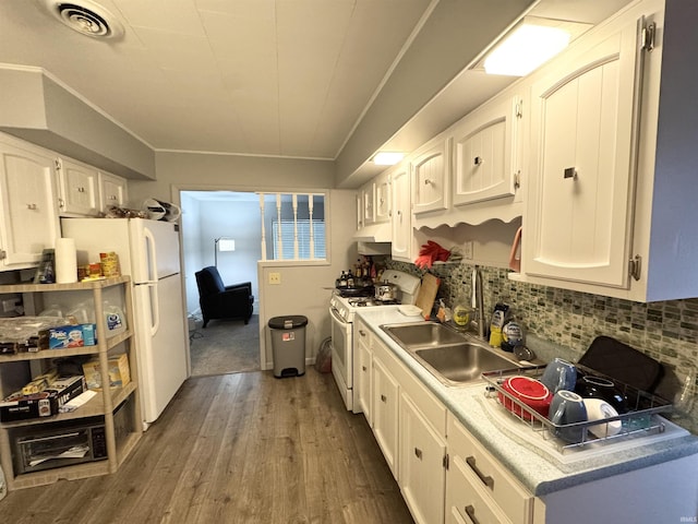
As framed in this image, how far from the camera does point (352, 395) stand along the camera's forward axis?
2.53 m

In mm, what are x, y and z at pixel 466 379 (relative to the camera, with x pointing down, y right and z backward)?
(609, 609, -1617)

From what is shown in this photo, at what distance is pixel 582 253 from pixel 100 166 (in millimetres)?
3208

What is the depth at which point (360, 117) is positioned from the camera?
2.35 m

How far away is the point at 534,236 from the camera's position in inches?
42.1

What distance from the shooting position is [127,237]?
7.38 ft

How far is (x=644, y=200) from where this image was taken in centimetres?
75

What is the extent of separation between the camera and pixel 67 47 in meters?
1.48

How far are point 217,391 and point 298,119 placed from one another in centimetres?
257

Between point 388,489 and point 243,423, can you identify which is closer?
point 388,489

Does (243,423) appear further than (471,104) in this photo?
Yes

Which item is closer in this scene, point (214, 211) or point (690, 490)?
point (690, 490)

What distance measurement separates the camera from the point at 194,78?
178 centimetres

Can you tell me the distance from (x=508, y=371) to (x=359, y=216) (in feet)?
8.06

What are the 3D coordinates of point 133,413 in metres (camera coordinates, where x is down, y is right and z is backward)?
(1.14, -1.63, -2.35)

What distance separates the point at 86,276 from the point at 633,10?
286cm

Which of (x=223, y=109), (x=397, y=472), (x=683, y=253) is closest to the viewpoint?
(x=683, y=253)

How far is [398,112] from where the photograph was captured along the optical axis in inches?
63.9

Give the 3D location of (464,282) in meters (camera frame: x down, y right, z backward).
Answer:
(0.13, 0.75, -2.02)

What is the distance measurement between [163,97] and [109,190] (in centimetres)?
121

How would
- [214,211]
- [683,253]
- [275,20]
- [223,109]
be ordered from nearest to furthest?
[683,253]
[275,20]
[223,109]
[214,211]

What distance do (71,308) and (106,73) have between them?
1.50 m

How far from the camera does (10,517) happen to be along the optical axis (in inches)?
64.6
